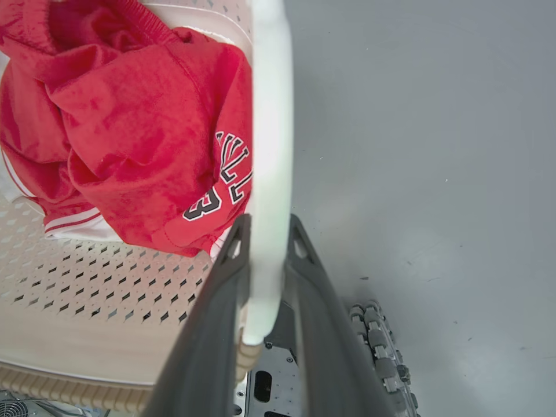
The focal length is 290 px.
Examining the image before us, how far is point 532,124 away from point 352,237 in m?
0.283

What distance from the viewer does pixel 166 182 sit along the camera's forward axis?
0.182 meters

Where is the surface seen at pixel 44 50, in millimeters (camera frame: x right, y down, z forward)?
(-146, -99, 166)

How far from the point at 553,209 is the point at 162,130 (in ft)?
1.707

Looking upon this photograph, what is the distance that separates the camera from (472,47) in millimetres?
371

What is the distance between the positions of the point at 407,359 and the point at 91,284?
0.551m

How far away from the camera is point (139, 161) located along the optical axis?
17.8 cm

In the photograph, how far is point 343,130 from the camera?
426 millimetres

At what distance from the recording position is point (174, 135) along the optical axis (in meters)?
0.182

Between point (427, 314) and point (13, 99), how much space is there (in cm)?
60.5

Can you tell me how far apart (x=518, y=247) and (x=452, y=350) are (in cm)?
21.4

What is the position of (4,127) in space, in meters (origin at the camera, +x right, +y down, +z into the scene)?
(-0.205, -0.061, 0.197)

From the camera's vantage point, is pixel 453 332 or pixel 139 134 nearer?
pixel 139 134

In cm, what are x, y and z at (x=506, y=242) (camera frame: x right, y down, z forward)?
(33.8, 5.1, 43.4)

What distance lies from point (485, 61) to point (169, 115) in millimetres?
411

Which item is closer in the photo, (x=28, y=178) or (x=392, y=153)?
(x=28, y=178)

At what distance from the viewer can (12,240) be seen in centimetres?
21.1

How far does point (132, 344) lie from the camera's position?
157mm

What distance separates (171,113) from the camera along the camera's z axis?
18.0cm

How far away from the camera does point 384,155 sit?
42.6cm
